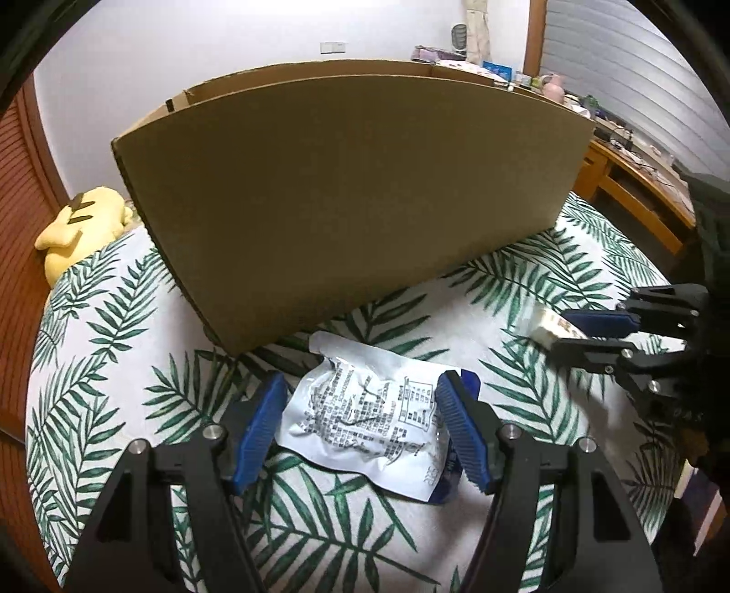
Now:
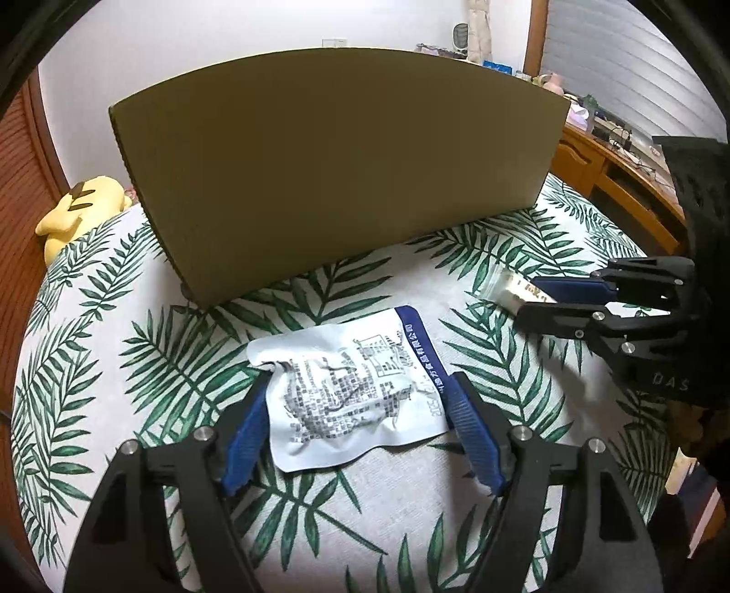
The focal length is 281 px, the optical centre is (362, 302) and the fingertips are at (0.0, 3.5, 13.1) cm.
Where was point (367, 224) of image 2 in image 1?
[395, 262]
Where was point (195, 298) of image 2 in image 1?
[220, 342]
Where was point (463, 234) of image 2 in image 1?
[493, 264]
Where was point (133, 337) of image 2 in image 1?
[156, 384]
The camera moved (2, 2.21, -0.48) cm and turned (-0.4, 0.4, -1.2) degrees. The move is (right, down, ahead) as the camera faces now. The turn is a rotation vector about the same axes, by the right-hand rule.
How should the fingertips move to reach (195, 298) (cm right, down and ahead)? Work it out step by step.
Match in image 1: (220, 342)
Lens distortion: too large to triangulate
Depth by eye ≈ 13.1 cm
Right of the camera ≈ -9.0 cm
Down from the camera ≈ -0.2 cm
From the fingertips = (right, down, depth) − fingertips = (-9.0, -0.2, 13.1) − (0.0, 3.5, 13.1) = (-9.0, -3.7, 0.0) cm
Between the fingers? no
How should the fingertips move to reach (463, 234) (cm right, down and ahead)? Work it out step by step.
Match in image 1: (493, 264)
Lens distortion: small
Corrected for the turn = (493, 264) rotated by (0.4, -0.4, 1.2) degrees = (492, 265)
Parallax in y = 265 − 234 = 31 px
Pixels from centre = 265 − 302 = -37 px
Depth = (focal length × move down − pixels from centre × move ahead) ÷ parallax = (281 × 2.21 − (-37) × (-0.48)) ÷ 31 = (621.01 − 17.76) ÷ 31 = 603.25 ÷ 31 = 19.5 cm
Right of the camera ≈ 7.5 cm
Down from the camera ≈ -5.1 cm
From the fingertips = (right, down, depth) − fingertips = (7.5, -5.1, 19.5) − (0.0, 3.5, 13.1) = (7.5, -8.6, 6.4) cm
Between the fingers? no
